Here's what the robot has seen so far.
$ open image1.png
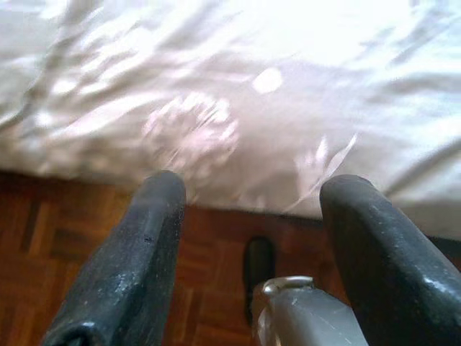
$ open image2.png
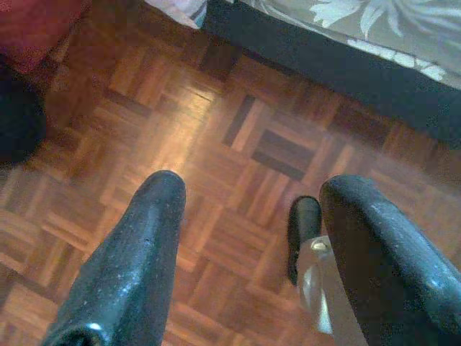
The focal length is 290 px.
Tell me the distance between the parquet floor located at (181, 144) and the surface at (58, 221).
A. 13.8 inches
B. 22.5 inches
A
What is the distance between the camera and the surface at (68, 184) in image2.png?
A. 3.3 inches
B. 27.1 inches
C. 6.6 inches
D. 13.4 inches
B
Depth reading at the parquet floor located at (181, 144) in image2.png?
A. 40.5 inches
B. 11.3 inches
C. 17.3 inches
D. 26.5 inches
D
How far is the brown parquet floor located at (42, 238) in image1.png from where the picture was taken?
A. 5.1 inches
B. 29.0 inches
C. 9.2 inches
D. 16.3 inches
B
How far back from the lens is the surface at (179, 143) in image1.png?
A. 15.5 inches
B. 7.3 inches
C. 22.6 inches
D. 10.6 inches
D
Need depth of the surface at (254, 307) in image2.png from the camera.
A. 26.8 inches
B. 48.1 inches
A
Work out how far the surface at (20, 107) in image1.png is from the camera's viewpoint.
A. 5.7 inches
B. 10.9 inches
B
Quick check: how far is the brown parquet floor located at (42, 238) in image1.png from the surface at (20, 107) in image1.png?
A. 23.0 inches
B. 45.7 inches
A
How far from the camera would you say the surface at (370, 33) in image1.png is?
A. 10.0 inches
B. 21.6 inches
A
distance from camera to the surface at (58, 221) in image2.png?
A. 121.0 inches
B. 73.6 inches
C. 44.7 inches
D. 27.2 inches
D
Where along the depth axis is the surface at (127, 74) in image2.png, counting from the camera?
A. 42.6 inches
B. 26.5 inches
B
